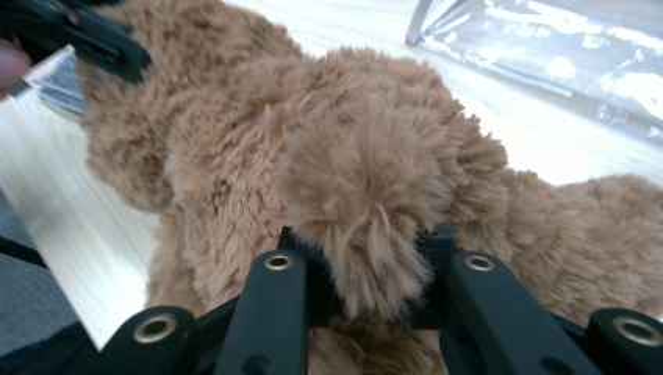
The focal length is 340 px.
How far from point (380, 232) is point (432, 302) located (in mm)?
21

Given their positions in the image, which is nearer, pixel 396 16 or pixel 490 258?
pixel 490 258

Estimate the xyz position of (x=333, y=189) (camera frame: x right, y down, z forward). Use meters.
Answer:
(0.001, 0.001, 0.080)

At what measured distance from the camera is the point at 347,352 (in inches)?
3.27

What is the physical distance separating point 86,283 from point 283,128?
211 millimetres

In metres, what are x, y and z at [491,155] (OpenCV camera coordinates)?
(0.051, -0.010, 0.107)

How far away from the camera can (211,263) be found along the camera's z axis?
0.318ft

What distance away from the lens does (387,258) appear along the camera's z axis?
2.89 inches

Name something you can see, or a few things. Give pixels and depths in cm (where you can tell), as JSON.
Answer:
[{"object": "teddy bear", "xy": [352, 171], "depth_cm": 8.1}, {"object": "clear plastic bag", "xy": [563, 53]}]

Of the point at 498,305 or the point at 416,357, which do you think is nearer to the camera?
the point at 498,305

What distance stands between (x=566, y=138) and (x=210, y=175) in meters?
0.23

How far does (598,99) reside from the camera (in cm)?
23.9

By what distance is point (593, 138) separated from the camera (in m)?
0.22

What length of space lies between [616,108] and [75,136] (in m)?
0.45

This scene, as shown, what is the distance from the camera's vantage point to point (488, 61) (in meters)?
0.28

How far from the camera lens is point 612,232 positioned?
0.12 metres

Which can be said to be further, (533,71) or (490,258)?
(533,71)

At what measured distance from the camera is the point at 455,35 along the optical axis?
0.981 feet
